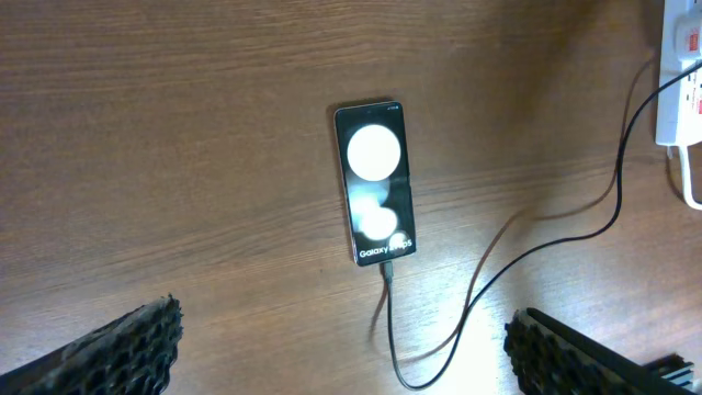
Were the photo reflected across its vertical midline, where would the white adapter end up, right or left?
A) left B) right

A

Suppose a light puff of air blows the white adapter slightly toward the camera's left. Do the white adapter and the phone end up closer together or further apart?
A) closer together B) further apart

A

